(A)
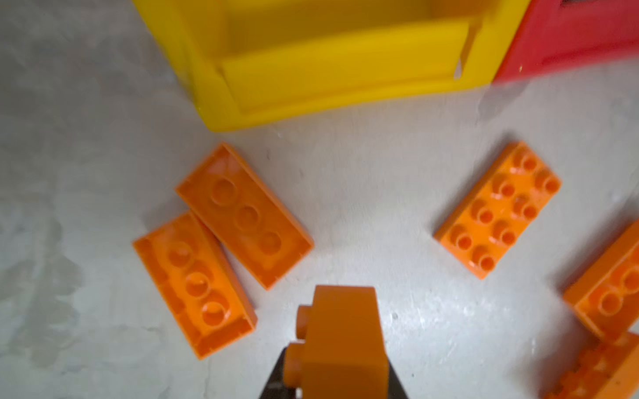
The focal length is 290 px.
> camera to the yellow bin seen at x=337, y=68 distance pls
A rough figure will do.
0.11 m
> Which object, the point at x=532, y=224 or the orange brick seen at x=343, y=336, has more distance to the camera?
the point at x=532, y=224
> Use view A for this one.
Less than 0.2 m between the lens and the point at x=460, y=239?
yes
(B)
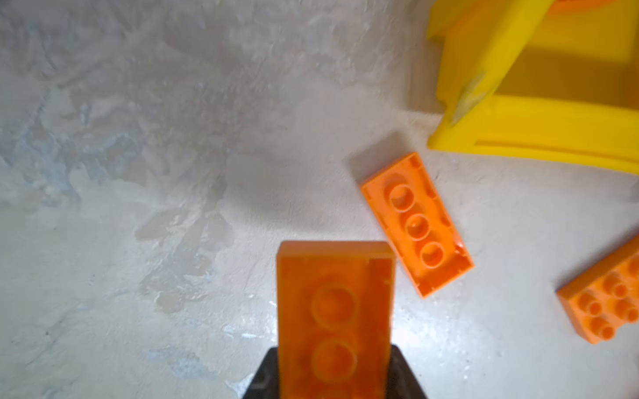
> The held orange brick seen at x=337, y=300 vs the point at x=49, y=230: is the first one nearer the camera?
yes
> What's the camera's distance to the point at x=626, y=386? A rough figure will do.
0.18 m
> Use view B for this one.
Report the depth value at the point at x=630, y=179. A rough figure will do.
0.16 m
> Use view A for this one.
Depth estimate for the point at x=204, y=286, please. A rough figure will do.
0.15 m
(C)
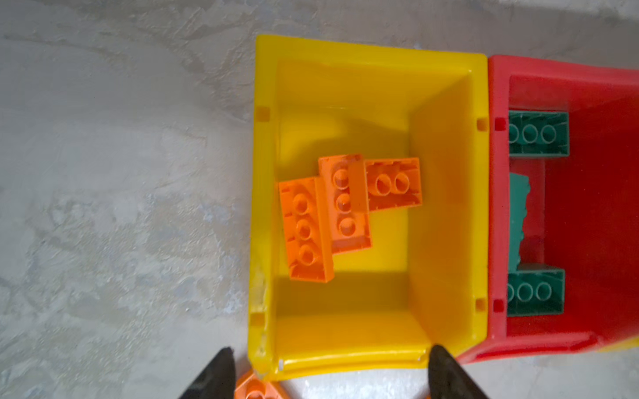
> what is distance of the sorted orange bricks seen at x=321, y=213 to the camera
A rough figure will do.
0.18 m
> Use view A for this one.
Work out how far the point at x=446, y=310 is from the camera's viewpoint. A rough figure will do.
0.16 m
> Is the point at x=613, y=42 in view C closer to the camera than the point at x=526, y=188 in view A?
no
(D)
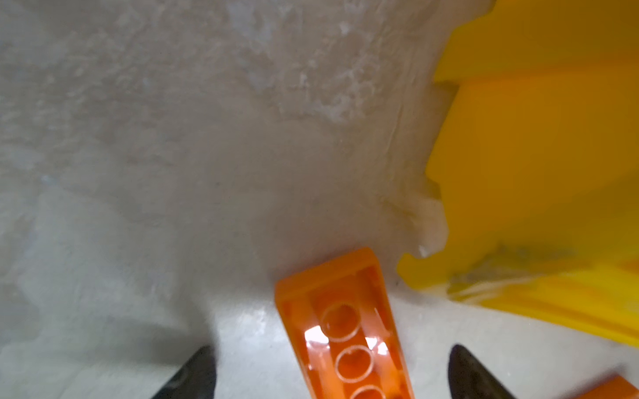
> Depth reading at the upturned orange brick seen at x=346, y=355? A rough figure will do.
0.10 m
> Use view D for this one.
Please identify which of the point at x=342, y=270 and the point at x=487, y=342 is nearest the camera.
the point at x=342, y=270
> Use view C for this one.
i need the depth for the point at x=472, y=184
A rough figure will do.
0.15 m
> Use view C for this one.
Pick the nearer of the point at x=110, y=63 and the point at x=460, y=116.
the point at x=460, y=116
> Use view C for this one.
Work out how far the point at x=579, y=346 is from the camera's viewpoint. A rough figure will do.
0.20 m
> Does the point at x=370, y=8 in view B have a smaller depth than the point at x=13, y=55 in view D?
no
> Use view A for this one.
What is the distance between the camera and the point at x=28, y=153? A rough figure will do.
0.15 m
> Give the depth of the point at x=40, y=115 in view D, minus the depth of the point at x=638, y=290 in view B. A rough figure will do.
-0.08 m
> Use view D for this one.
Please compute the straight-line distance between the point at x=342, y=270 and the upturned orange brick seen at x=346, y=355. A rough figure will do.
0.03 m
